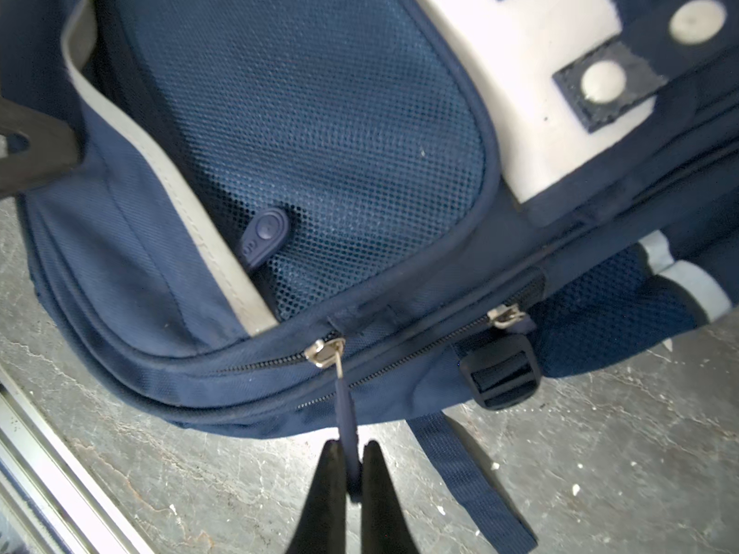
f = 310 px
Question: Check which of the point at [179, 304] and the point at [239, 489] is farther from the camera.
Answer: the point at [239, 489]

Question: Find which of the point at [600, 42] and the point at [565, 463] lies farther from the camera.
Answer: the point at [565, 463]

Question: I need the actual distance from the point at [565, 463] to the point at [697, 39], not the on-screen one. A rough figure will do.
Answer: 215 millimeters

Question: dist the point at [675, 120] to the point at [239, 489]? A rough figure will do.
Answer: 317 millimeters

